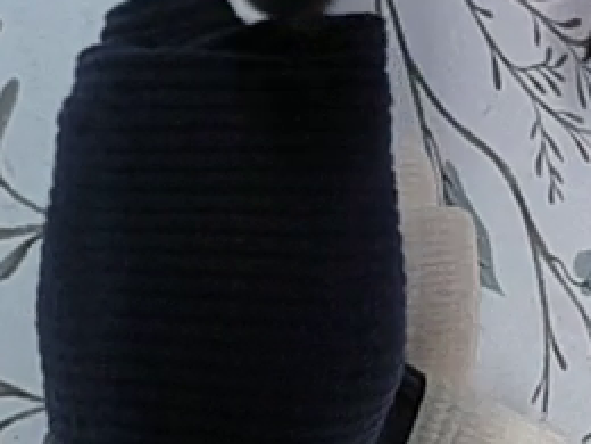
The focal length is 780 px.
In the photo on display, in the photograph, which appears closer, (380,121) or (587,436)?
(380,121)

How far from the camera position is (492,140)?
153mm

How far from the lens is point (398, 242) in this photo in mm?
81

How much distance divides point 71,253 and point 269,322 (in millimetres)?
22

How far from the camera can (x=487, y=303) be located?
0.502 feet

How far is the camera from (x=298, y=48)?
2.83 inches

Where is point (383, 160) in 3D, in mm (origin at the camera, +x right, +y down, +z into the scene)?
(9, -6, 78)

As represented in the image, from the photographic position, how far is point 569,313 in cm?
16.5

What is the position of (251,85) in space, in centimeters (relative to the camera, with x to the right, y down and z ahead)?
(-0.4, -1.3, 7.1)

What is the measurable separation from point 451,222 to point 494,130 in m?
0.023

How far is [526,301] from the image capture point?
6.23 inches

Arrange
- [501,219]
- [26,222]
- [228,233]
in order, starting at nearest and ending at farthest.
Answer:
[228,233] → [26,222] → [501,219]

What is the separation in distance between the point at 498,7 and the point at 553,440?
91mm

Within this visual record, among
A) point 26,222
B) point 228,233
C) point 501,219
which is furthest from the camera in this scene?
point 501,219

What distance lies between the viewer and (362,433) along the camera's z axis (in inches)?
3.07

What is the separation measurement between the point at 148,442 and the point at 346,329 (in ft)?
0.072

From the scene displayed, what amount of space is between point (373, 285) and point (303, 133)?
0.017m

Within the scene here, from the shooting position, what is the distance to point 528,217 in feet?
0.518

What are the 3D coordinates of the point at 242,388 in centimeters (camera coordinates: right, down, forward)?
(-0.5, 1.6, 7.2)

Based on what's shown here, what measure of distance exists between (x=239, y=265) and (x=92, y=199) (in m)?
0.017

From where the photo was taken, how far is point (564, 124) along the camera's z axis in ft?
0.535

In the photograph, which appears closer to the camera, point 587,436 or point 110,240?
point 110,240

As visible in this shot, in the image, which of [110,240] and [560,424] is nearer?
[110,240]
